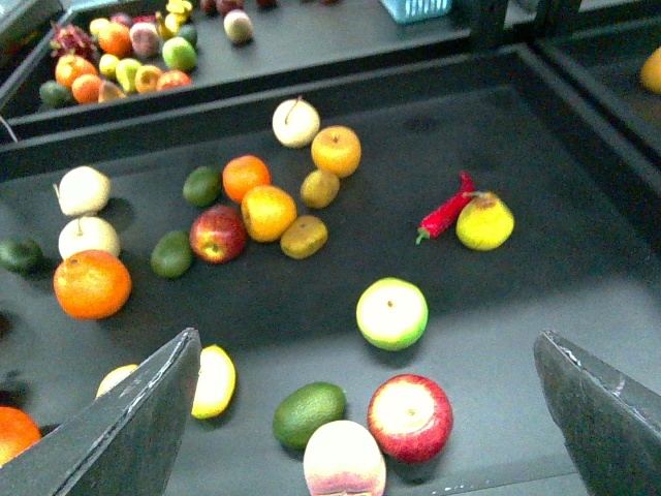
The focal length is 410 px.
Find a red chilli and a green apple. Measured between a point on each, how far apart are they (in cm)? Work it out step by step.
Red chilli: pixel (446, 214), depth ≈ 59.6 cm
Green apple: pixel (390, 309), depth ≈ 46.4 cm
Offset across the image ≈ 15.6 cm
Depth offset = 59.6 - 46.4 = 13.2 cm
Straight-line distance = sqrt(offset across the image^2 + depth offset^2) = sqrt(15.6^2 + 13.2^2) = 20.4 cm
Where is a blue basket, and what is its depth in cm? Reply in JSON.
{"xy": [403, 16], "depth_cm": 111.9}
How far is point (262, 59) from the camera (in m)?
1.088
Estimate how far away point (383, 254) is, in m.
0.595
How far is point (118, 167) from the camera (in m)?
0.836
